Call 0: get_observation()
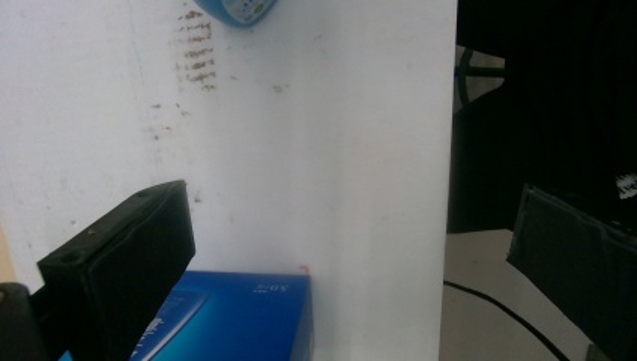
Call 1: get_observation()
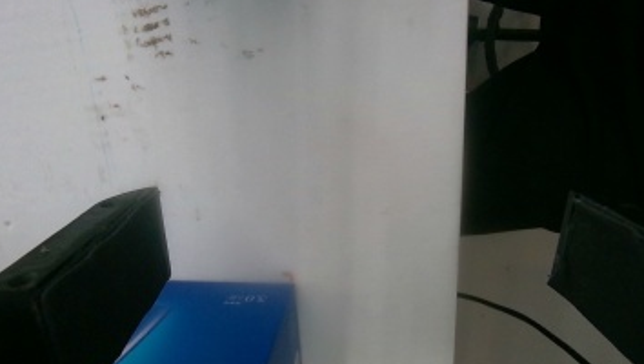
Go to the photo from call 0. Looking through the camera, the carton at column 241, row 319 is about 11.1 inches away.
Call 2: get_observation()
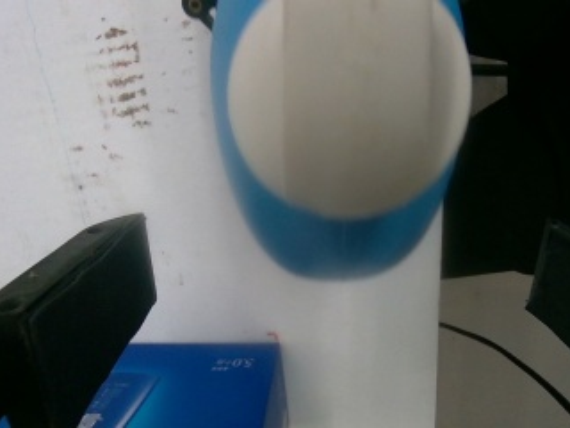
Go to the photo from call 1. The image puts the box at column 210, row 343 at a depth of 10.7 inches.
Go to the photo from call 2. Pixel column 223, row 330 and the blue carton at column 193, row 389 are 2.4 inches apart.
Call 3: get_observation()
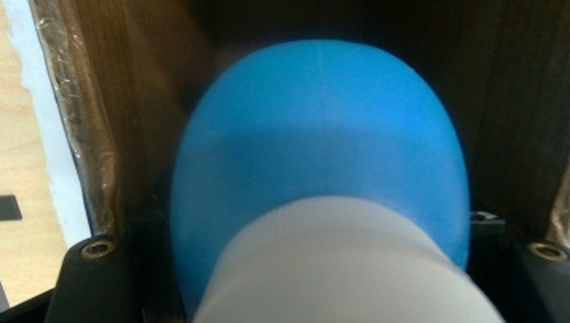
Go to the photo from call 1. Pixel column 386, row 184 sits 12.6 inches from the camera.
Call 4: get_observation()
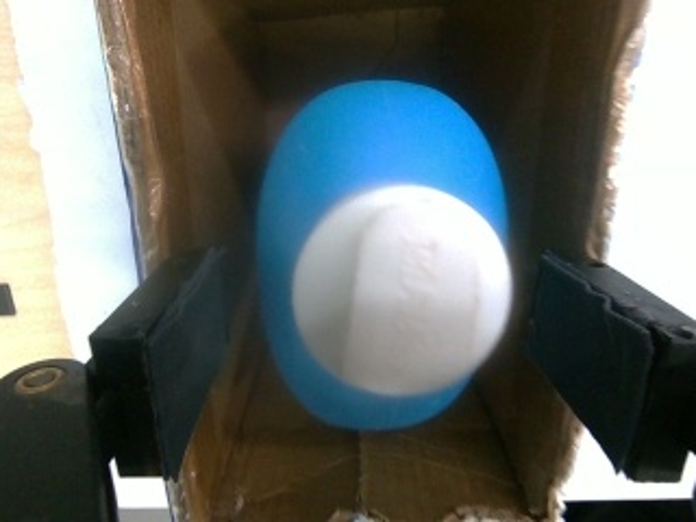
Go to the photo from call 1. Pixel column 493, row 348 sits 44.1 inches from the camera.
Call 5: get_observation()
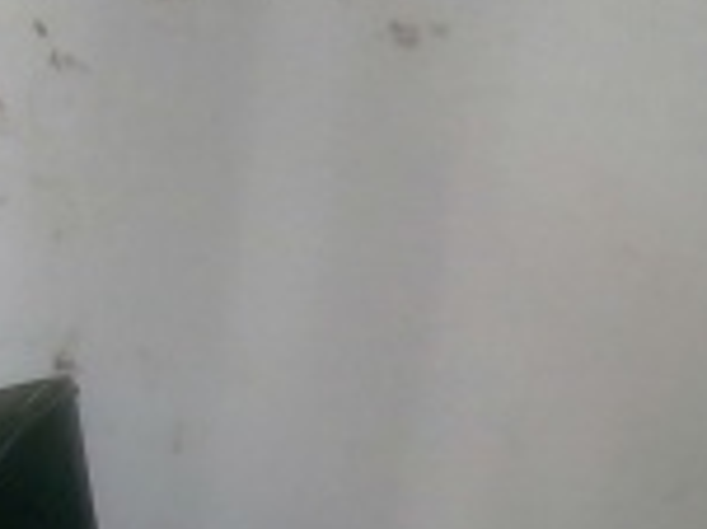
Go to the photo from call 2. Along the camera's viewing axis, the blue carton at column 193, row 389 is 11.8 inches out.
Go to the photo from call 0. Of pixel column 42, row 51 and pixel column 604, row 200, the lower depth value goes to pixel column 42, row 51.
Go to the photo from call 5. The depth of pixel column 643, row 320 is 12.0 inches.
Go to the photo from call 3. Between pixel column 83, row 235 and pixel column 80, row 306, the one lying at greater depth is pixel column 83, row 235.
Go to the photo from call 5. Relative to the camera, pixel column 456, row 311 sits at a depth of 12.2 inches.
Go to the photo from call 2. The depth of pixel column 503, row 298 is 41.8 inches.
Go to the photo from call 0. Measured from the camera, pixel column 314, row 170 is 12.9 inches away.
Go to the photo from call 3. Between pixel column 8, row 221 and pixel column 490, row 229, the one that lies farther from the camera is pixel column 8, row 221.
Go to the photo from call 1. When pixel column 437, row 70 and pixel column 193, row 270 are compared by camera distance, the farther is pixel column 193, row 270.
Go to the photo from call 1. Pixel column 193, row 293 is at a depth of 13.3 inches.
